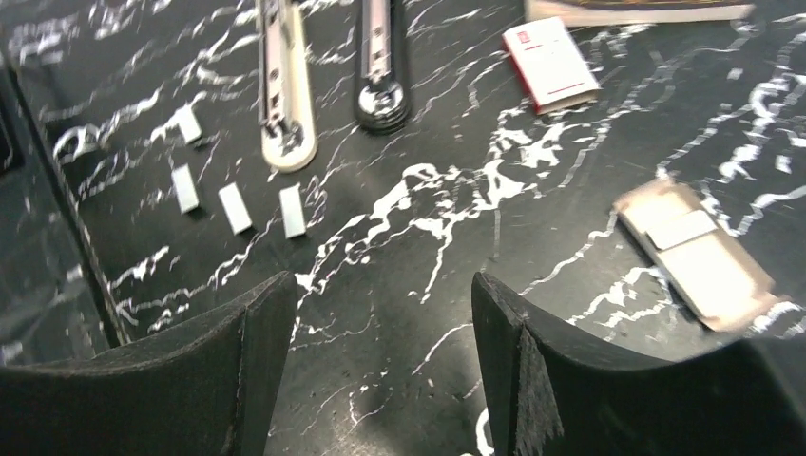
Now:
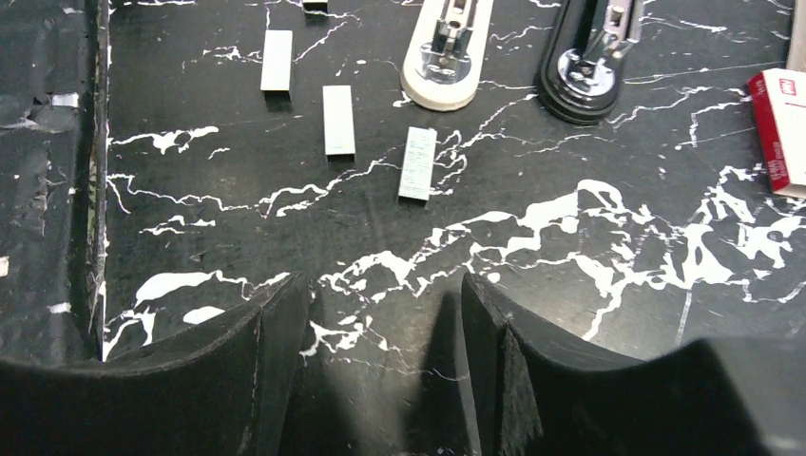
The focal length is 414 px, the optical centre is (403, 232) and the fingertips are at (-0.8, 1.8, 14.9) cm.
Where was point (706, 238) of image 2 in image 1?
[500, 168]
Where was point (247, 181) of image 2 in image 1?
[197, 271]
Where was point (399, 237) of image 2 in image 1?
[299, 262]
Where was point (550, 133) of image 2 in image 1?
[375, 147]
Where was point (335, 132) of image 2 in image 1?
[235, 217]
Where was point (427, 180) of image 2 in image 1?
[301, 219]
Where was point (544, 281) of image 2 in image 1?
[398, 247]
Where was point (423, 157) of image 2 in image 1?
[294, 206]
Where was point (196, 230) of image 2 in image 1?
[179, 314]
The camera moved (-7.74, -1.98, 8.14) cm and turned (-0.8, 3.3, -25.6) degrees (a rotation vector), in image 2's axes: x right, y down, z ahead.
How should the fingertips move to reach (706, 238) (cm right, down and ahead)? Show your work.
Match in image 1: (500, 168)
Lens distortion: small
Corrected for the turn = (500, 168) rotated by (0.8, -3.3, 25.6) degrees = (495, 206)
Disparity in x = 495 - 706 = -211 px
Pixels from centre = 495 - 403 = 92 px
Depth = (focal length · move right - pixels from centre · move ahead) / disparity = (414 · (-7.74) - 92 · 8.14) / (-211) = (-3204.36 - 748.88) / (-211) = -3953.24 / (-211) = 18.7 cm
Right of the camera ≈ 13.9 cm
Down from the camera ≈ 0.3 cm
Offset = (right, down, depth) - fingertips = (13.9, 0.3, 18.7) - (-0.8, 1.8, 14.9) = (14.7, -1.5, 3.8) cm
Between the fingers? no
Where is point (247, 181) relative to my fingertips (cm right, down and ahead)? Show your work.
Match in image 1: (197, 271)
Lens distortion: small
Corrected for the turn = (197, 271) rotated by (0.8, -3.3, 25.6) degrees = (172, 165)
Disparity in x = 172 - 247 = -75 px
Pixels from centre = 172 - 403 = -231 px
Depth = (focal length · move right - pixels from centre · move ahead) / disparity = (414 · (-7.74) - (-231) · 8.14) / (-75) = (-3204.36 - (-1880.34)) / (-75) = -1324.02 / (-75) = 17.7 cm
Right of the camera = (x - centre x) · depth / focal length = (247 - 403) · 17.7 / 414 = -6.7 cm
Down from the camera = (y - centre y) · depth / focal length = (181 - 232) · 17.7 / 414 = -2.2 cm
Offset = (right, down, depth) - fingertips = (-6.7, -2.2, 17.7) - (-0.8, 1.8, 14.9) = (-5.9, -4.0, 2.8) cm
Between the fingers? no
